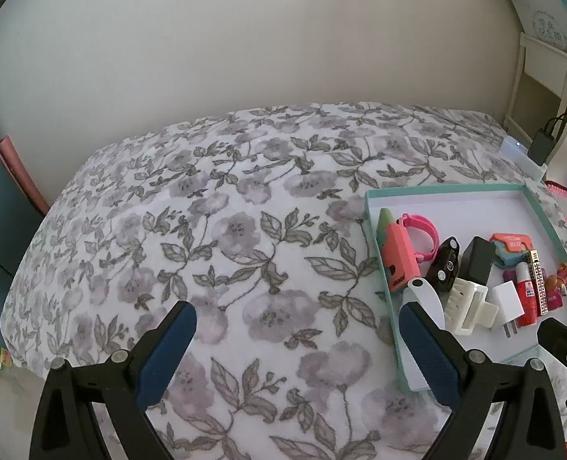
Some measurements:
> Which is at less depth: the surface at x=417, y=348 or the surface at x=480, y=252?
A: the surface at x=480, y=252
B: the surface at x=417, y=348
B
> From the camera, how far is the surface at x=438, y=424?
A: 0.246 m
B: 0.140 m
B
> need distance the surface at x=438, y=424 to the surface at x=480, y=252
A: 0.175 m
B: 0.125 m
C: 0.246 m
A
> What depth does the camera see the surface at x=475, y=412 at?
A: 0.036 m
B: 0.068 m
A
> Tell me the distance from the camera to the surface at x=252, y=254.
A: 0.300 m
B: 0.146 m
A
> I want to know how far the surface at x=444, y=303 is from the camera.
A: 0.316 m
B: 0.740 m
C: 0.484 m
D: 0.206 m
D
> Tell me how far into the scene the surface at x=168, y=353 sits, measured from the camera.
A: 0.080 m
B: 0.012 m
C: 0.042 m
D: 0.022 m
A
